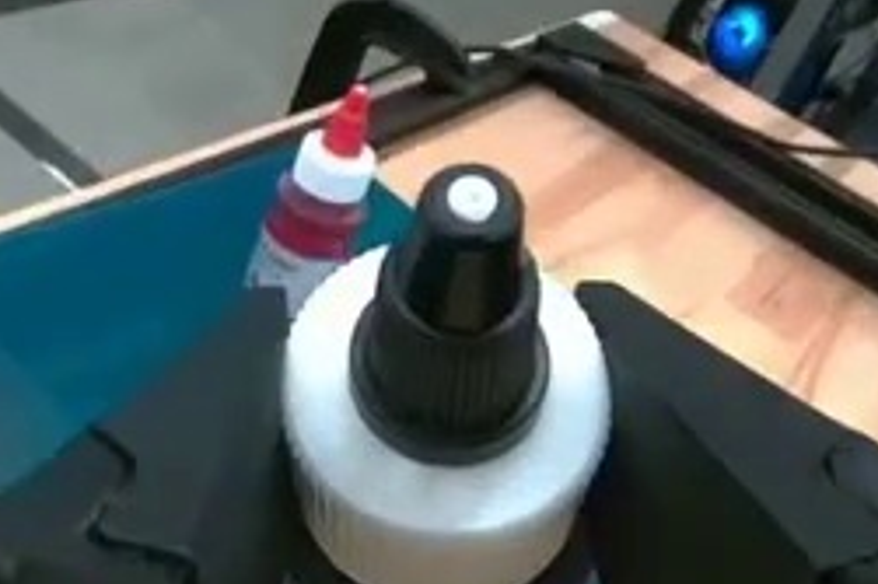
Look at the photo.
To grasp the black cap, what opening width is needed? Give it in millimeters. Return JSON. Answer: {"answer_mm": 12}
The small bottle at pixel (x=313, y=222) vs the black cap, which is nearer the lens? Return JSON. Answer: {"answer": "black cap"}
